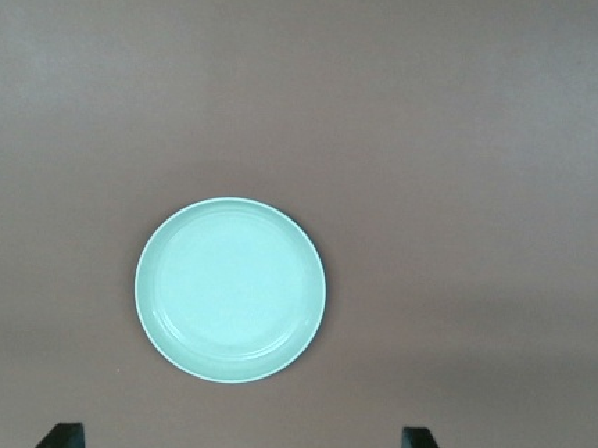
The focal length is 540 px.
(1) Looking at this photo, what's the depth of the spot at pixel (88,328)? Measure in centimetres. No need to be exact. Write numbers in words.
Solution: Fifty-eight centimetres
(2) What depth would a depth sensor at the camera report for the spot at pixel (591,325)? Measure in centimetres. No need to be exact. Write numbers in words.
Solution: Fifty-nine centimetres
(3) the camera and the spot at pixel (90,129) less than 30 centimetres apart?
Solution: No
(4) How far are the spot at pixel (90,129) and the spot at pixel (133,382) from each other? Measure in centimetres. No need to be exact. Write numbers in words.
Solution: Twenty-eight centimetres
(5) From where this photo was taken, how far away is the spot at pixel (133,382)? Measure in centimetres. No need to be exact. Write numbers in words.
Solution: Fifty-nine centimetres
